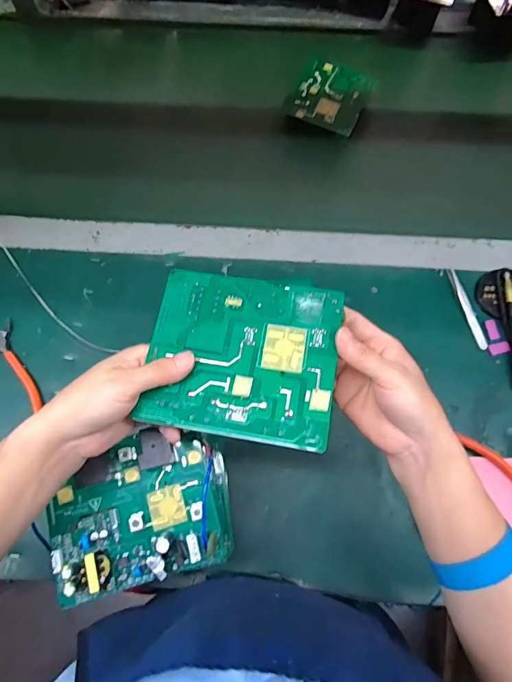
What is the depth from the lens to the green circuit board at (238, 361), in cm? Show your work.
Opposite edges: (149, 345), (335, 377)
Real size across the view ≈ 13.3 cm
Size in the image = √((335 − 149)² + (377 − 345)²) = 189 px
Focal length ≈ 410 px
Depth = focal length × real size ÷ size in the image = 410 × 13.3 ÷ 189 = 28.9 cm
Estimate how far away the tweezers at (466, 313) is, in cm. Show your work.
Opposite edges: (449, 269), (485, 350)
Real size across the view ≈ 11.4 cm
Size in the image = √((485 − 449)² + (350 − 269)²) = 89 px
Depth = focal length × real size ÷ size in the image = 410 × 11.4 ÷ 89 = 52.5 cm
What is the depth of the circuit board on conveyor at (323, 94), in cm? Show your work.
Opposite edges: (298, 81), (364, 109)
Real size across the view ≈ 10.9 cm
Size in the image = √((364 − 298)² + (109 − 81)²) = 72 px
Depth = focal length × real size ÷ size in the image = 410 × 10.9 ÷ 72 = 62.1 cm
